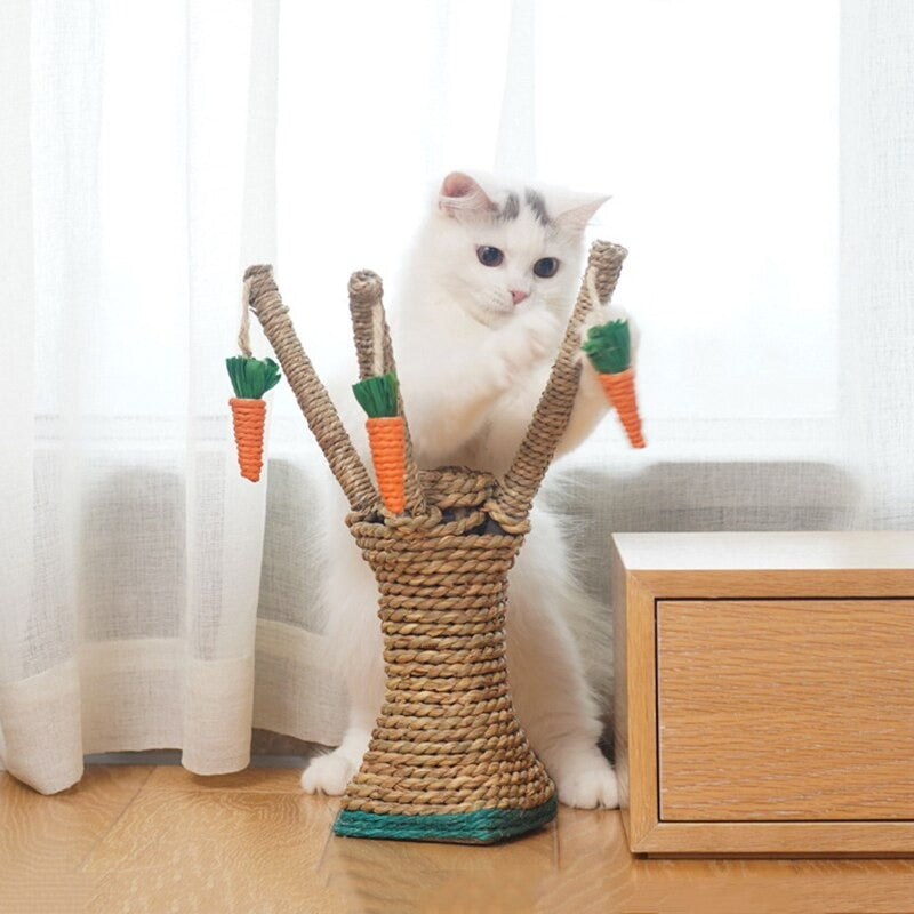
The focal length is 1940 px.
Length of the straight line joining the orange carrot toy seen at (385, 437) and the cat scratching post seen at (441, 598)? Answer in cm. Around 13.9 cm.
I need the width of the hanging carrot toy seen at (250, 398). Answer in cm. Somewhere near 3.2 cm.
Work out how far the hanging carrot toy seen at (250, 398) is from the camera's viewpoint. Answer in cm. It's roughly 122.7 cm from the lens.
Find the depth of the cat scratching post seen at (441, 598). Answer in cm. That's 125.7 cm.
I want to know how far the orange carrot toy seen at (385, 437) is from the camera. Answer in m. Estimated at 1.171 m.
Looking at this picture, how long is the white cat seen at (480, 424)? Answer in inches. About 16.2 in.
